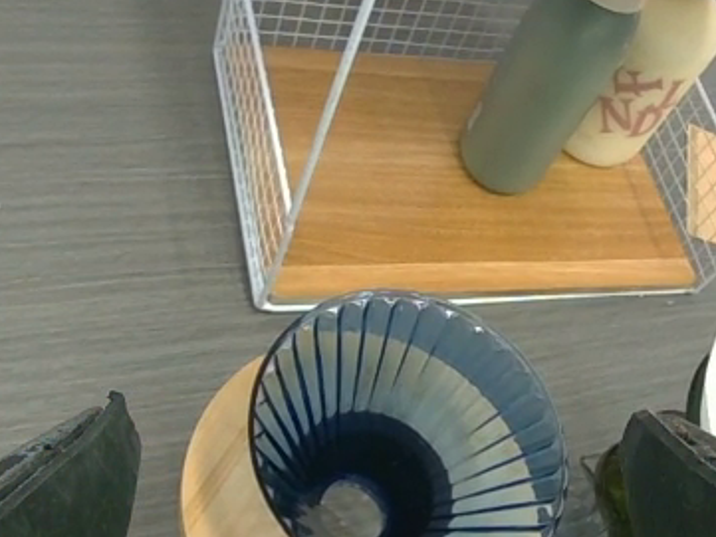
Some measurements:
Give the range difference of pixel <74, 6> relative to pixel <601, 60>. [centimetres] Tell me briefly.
It's 9.3 cm deeper.
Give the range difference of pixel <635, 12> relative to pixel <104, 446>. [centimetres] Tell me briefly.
It's 32.5 cm deeper.
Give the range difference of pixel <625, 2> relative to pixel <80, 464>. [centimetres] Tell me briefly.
It's 32.7 cm deeper.
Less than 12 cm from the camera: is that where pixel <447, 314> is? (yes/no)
No.
